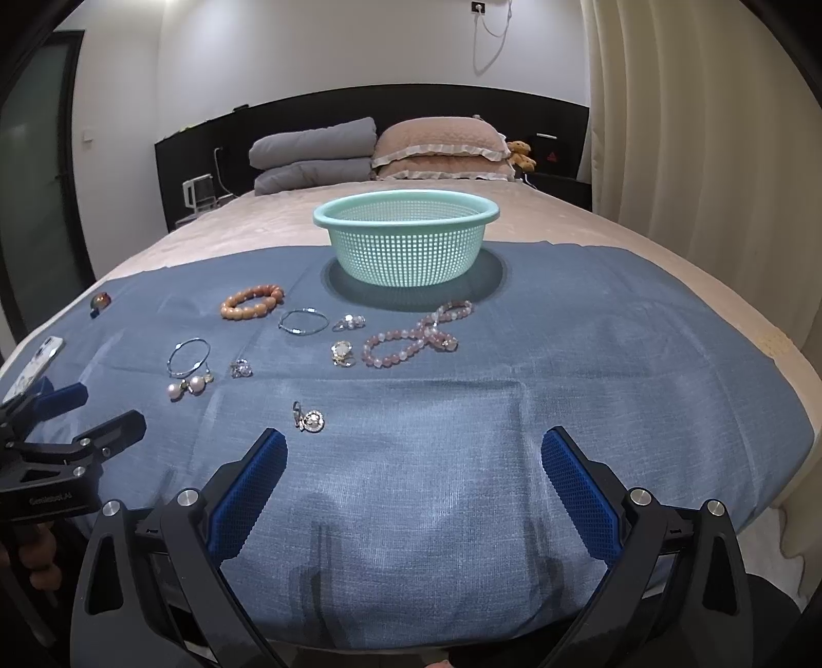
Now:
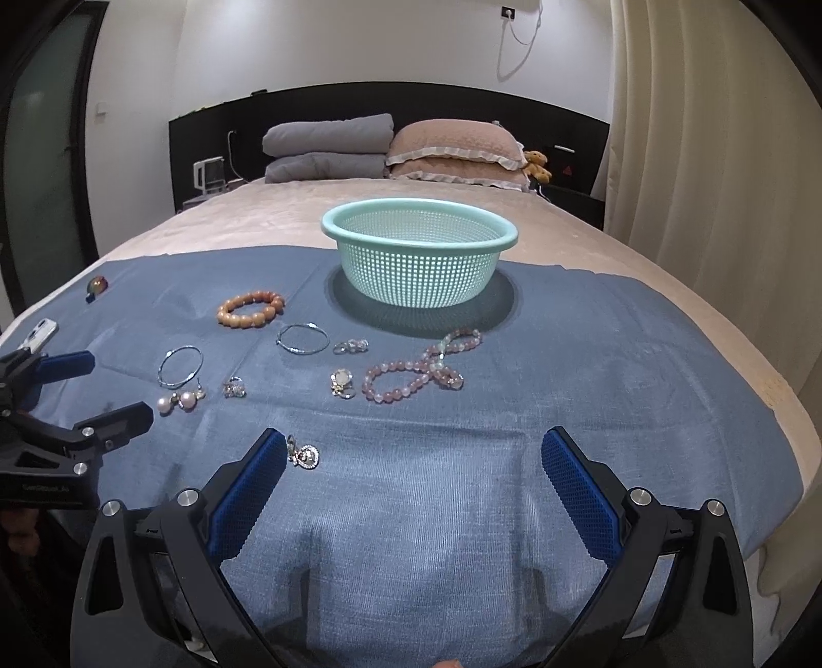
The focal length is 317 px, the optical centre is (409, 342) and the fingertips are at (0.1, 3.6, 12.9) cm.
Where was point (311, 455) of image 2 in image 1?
[317, 418]
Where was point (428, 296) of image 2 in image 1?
[419, 275]
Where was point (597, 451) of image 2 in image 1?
[594, 396]
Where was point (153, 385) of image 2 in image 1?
[162, 377]
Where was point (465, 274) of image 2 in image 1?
[453, 249]
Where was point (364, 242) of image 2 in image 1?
[354, 227]
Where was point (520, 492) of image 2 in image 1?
[521, 438]
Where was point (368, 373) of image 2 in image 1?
[366, 343]
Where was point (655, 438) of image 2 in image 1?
[653, 384]
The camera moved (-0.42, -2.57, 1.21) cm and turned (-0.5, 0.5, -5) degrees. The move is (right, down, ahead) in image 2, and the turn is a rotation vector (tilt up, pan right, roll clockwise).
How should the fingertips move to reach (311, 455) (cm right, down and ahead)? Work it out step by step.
Match in image 1: (317, 418)
Lens distortion: too large to triangulate
Estimated depth: about 16.8 cm
Right of the camera: about -5.6 cm
Down from the camera: about 6.5 cm
Offset = (right, down, depth) - fingertips = (-5.6, 6.5, 16.8) - (0.1, 3.6, 12.9) = (-5.7, 2.9, 3.9) cm
Between the fingers? no
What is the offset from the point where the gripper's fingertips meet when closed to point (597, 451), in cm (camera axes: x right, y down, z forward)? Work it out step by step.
Match in image 1: (594, 396)
Lens distortion: too large to triangulate
Estimated depth: about 17.1 cm
Right of the camera: about 12.3 cm
Down from the camera: about 7.1 cm
Offset = (right, down, depth) - fingertips = (12.3, 7.1, 17.1) - (0.1, 3.6, 12.9) = (12.2, 3.5, 4.2) cm
Between the fingers? no
